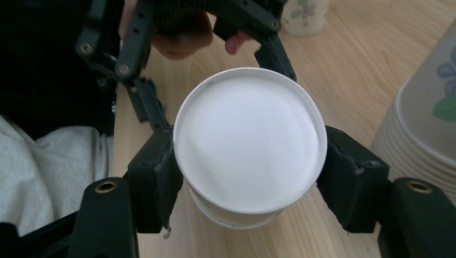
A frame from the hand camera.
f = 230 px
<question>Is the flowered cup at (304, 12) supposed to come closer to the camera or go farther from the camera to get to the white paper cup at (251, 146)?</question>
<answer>closer</answer>
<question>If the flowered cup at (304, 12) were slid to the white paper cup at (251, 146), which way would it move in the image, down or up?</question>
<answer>down</answer>
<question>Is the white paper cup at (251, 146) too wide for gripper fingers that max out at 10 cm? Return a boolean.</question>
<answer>false</answer>
